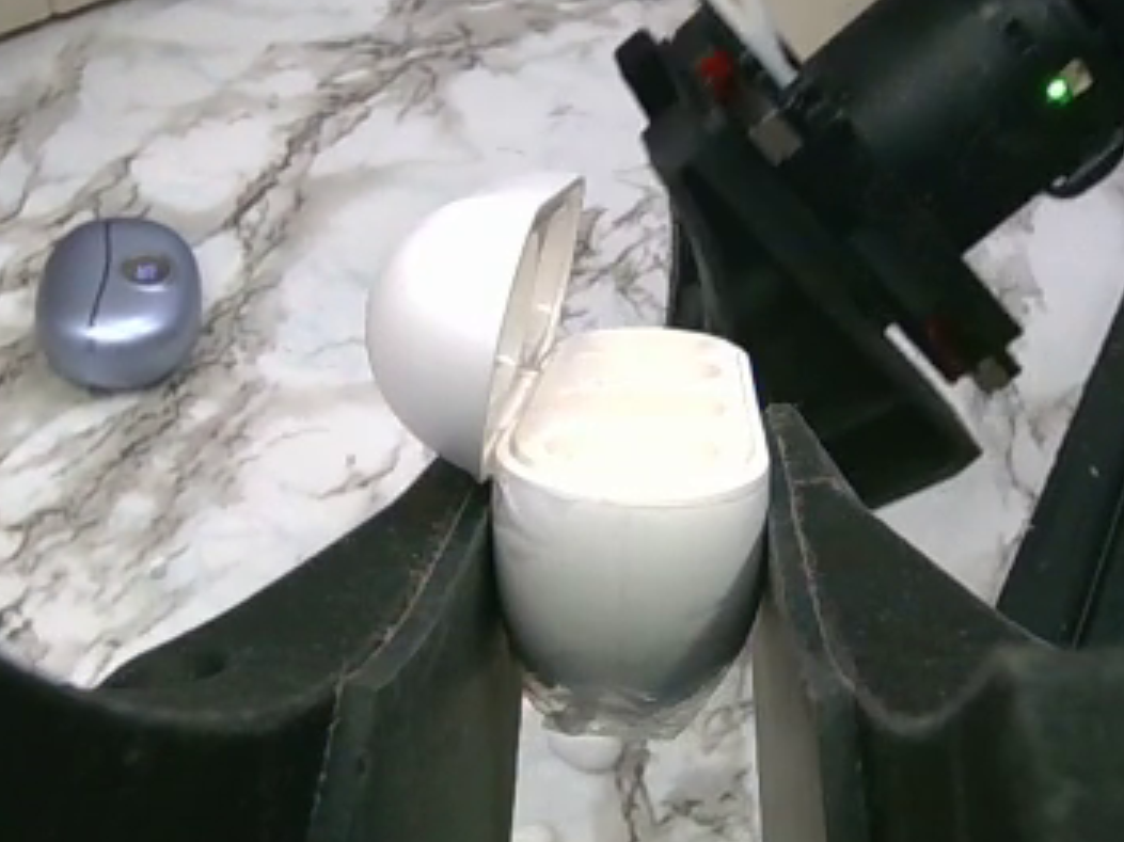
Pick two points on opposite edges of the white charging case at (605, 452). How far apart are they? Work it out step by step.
Real size ≈ 4.5 cm
Edges: (471, 200), (720, 669)
Size in the image = sqrt((720 - 471)^2 + (669 - 200)^2) = 531 px
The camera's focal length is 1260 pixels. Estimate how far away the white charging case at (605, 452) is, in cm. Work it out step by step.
Distance = focal length * real size / size in the image = 1260 * 4.5 / 531 = 10.7 cm
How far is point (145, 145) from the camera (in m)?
0.478
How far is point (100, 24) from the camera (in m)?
0.526
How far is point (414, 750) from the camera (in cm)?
7.3
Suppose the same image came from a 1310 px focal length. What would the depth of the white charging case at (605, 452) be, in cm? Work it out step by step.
Distance = focal length * real size / size in the image = 1310 * 4.5 / 531 = 11.1 cm
